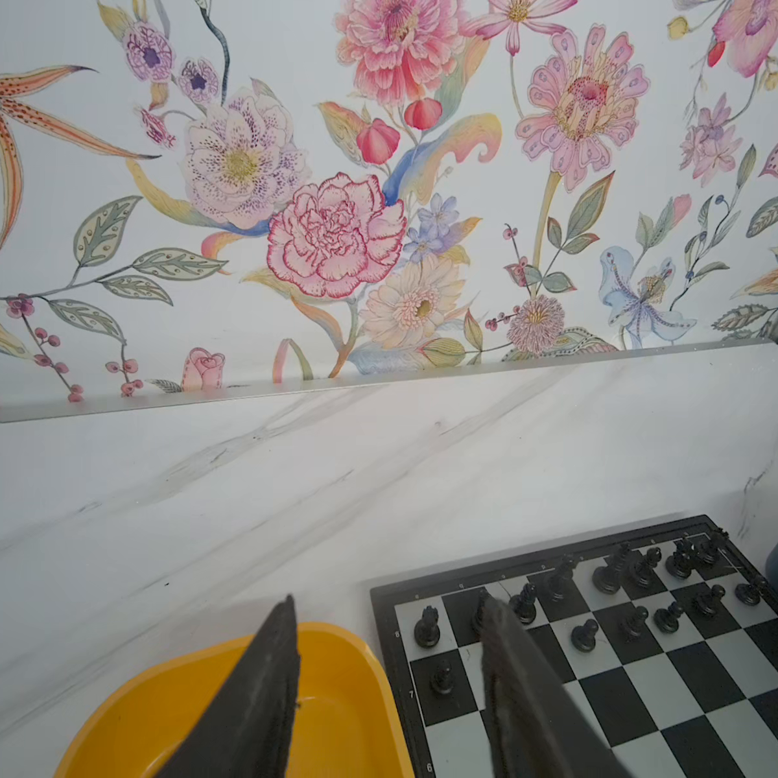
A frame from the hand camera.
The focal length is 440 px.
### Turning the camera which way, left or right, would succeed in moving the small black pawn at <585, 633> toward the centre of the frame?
right

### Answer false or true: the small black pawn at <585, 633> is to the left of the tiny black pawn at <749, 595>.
true

